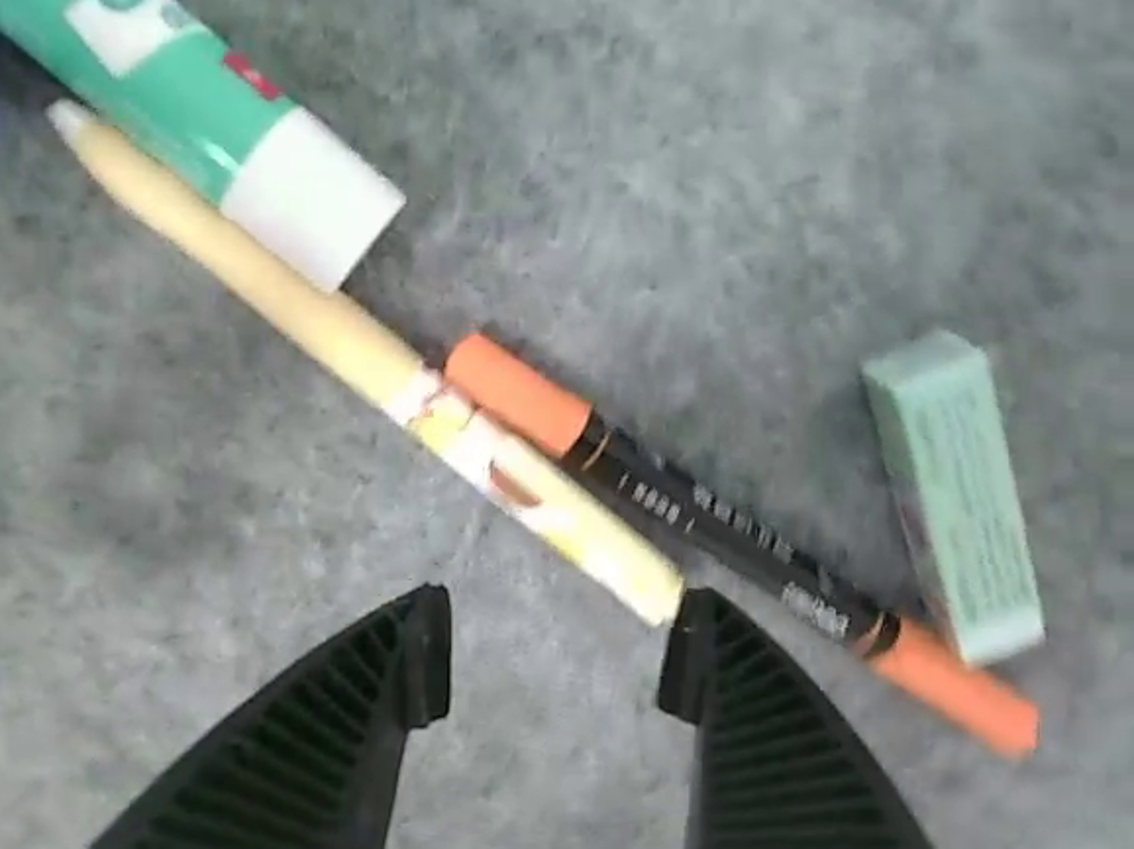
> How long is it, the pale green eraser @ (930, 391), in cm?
6.5 centimeters
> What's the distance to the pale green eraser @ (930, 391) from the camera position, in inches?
6.2 inches
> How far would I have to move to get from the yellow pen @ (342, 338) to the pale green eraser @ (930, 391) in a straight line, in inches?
4.1 inches
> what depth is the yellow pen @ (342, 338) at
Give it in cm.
15.5 centimeters
